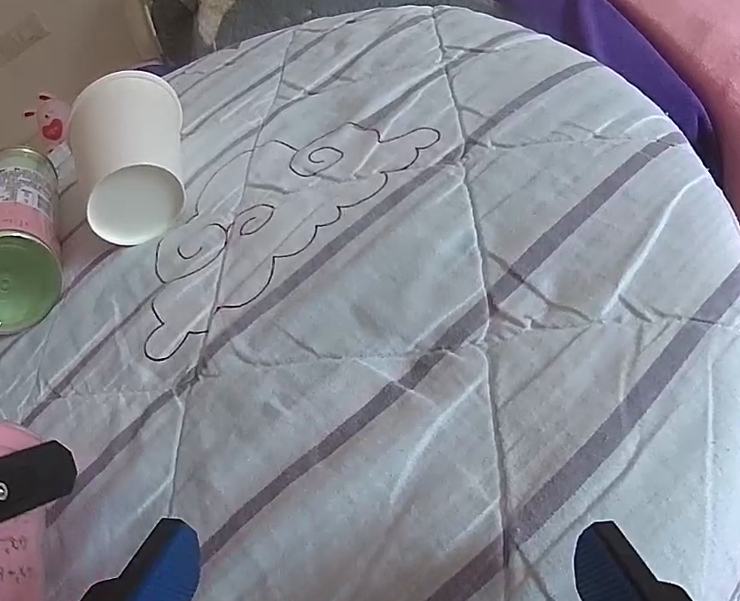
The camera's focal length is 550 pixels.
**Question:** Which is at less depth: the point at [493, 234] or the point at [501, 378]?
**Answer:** the point at [501, 378]

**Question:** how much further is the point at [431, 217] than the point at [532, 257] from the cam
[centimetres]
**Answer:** 2.7 centimeters

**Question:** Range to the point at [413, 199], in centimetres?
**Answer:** 21.7 centimeters

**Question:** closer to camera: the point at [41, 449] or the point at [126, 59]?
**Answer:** the point at [41, 449]

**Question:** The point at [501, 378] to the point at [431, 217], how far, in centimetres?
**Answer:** 7.7 centimeters

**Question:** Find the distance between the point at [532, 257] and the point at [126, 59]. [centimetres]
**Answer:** 134.7 centimeters

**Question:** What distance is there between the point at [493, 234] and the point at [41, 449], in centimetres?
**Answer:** 16.7 centimeters

